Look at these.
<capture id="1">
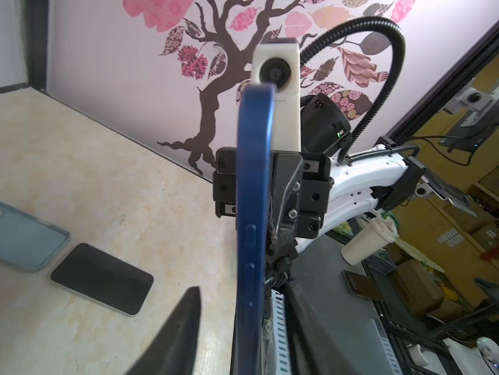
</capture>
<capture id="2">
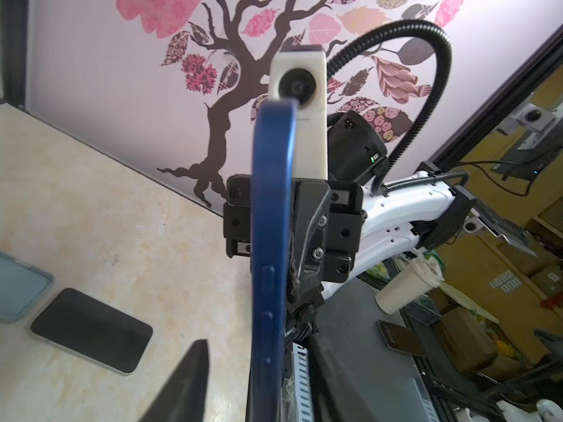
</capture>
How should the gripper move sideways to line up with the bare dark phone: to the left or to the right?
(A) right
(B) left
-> (B) left
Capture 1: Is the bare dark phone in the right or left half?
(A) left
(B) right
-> (A) left
